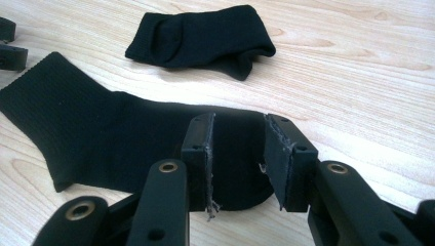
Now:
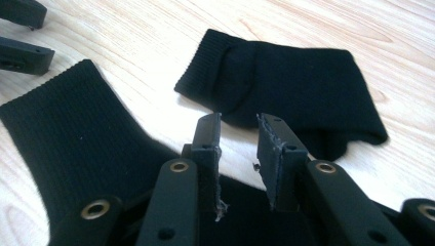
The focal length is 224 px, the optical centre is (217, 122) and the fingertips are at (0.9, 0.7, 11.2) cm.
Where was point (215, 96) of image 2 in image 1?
[156, 54]
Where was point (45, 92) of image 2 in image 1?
[26, 80]
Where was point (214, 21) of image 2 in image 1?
[151, 8]
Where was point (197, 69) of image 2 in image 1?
[140, 39]
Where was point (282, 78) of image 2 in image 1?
[202, 31]
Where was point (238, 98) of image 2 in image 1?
[172, 51]
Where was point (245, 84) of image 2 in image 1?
[176, 41]
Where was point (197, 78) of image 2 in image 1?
[140, 45]
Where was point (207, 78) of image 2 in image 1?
[147, 43]
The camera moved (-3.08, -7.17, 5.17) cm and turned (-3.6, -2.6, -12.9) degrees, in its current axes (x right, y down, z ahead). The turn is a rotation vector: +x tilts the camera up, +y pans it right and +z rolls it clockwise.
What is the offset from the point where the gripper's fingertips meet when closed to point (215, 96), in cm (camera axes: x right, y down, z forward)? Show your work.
In image 1: (156, 54)
Lens distortion: small
Without the rotation = (156, 54) rotated by (3.6, 2.6, 12.9) degrees = (184, 28)
Disparity in y = 28 - 96 = -68 px
Pixels from centre = 28 - 122 = -94 px
Depth = (focal length * move down - pixels from centre * move ahead) / disparity = (224 * (-7.17) - (-94) * 5.17) / (-68) = (-1606.08 - (-485.98)) / (-68) = -1120.1 / (-68) = 16.5 cm
Right of the camera = (x - centre x) * depth / focal length = (215 - 217) * 16.5 / 224 = -0.1 cm
Down from the camera = (y - centre y) * depth / focal length = (96 - 122) * 16.5 / 224 = -1.9 cm
From the fingertips = (right, down, depth) - fingertips = (-0.1, -1.9, 16.5) - (0.9, 0.7, 11.2) = (-1.0, -2.6, 5.3) cm
If I closed now, would that point be between the fingertips? no
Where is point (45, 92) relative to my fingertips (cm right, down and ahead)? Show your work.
In image 1: (26, 80)
Lens distortion: small
Without the rotation = (26, 80) rotated by (3.6, 2.6, 12.9) degrees = (55, 27)
Disparity in y = 27 - 92 = -65 px
Pixels from centre = 27 - 122 = -95 px
Depth = (focal length * move down - pixels from centre * move ahead) / disparity = (224 * (-7.17) - (-95) * 5.17) / (-65) = (-1606.08 - (-491.15)) / (-65) = -1114.93 / (-65) = 17.2 cm
Right of the camera = (x - centre x) * depth / focal length = (45 - 217) * 17.2 / 224 = -13.2 cm
Down from the camera = (y - centre y) * depth / focal length = (92 - 122) * 17.2 / 224 = -2.3 cm
From the fingertips = (right, down, depth) - fingertips = (-13.2, -2.3, 17.2) - (0.9, 0.7, 11.2) = (-14.1, -3.0, 6.0) cm
If I closed now, would that point be between the fingertips? no
